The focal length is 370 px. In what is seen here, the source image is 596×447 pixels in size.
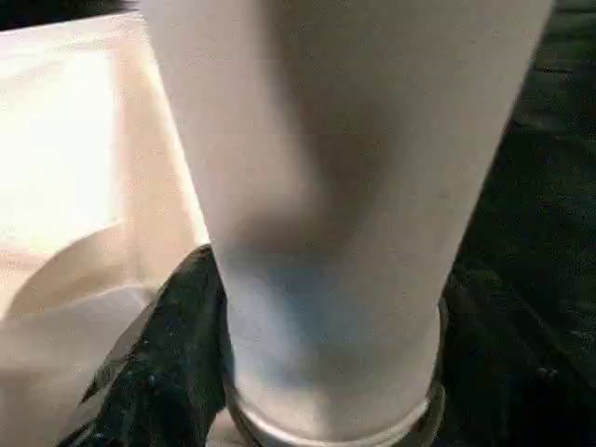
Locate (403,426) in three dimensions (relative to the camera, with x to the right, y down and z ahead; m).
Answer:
(0.022, 0.043, 0.078)

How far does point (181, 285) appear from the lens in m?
0.077

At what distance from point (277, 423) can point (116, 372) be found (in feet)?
0.125

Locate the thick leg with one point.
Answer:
(335, 185)

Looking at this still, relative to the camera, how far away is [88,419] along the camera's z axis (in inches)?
2.01

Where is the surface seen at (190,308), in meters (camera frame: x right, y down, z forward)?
(-0.022, 0.016, 0.073)

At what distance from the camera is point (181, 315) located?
71 mm

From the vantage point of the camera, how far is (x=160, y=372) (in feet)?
0.197

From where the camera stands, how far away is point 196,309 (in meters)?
0.073

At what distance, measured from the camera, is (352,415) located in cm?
7.6

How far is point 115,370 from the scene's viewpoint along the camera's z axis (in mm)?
58

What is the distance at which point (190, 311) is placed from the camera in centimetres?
7.2
